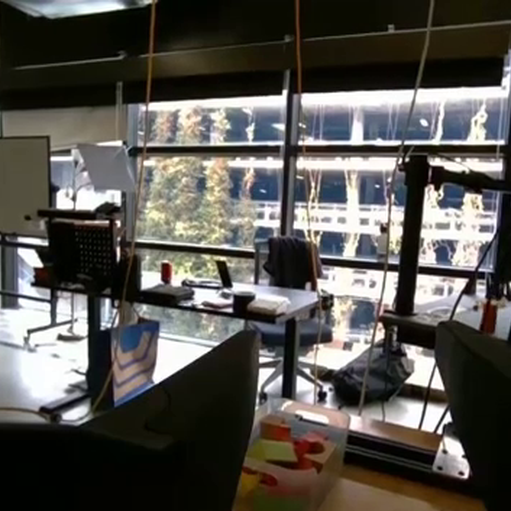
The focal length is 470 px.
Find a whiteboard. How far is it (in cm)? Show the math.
Position in the image: (3, 161)
Opposite edges: (4, 138), (4, 232)
Size in pixels = 232 - 138 = 94 px
True size ≈ 71.8 cm
Depth = focal length × true size / size in pixels = 470 × 71.8 / 94 = 359.0 cm
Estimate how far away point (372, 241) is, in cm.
338.1
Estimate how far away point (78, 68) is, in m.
4.042
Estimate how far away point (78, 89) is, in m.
4.092
